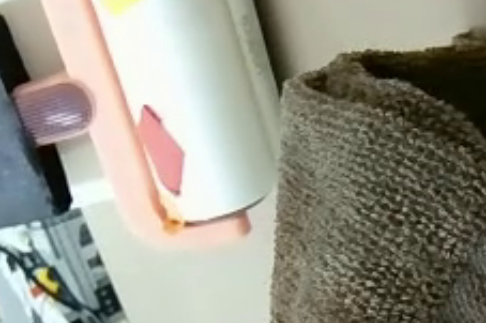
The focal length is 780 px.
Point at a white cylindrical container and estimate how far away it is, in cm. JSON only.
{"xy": [172, 35], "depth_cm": 26.1}
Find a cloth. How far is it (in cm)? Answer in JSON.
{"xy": [429, 259], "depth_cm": 11.2}
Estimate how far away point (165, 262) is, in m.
0.566
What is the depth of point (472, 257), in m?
0.112
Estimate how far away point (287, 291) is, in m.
0.128
